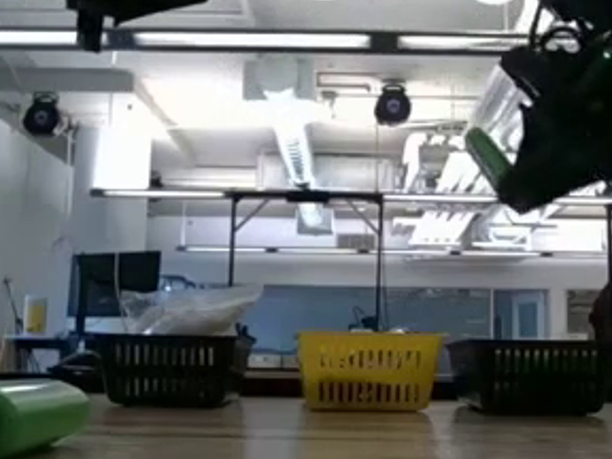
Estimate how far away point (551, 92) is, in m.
0.499
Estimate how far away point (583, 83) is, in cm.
54.6
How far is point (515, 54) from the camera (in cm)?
51.7
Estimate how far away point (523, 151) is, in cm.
57.1
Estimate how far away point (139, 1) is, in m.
0.545
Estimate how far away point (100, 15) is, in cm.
59.6
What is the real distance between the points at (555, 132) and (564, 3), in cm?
13.6
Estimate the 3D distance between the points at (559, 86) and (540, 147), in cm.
7.0
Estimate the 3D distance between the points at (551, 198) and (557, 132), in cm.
7.2
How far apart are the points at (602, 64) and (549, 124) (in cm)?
6.4
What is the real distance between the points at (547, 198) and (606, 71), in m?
0.108
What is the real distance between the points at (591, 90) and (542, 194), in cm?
9.1
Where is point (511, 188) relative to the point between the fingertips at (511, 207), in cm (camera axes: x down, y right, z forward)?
-1.4, -0.3, -1.5
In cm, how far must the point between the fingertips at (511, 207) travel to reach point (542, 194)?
2.8
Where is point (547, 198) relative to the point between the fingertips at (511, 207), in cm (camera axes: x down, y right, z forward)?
-0.6, 2.8, -0.8
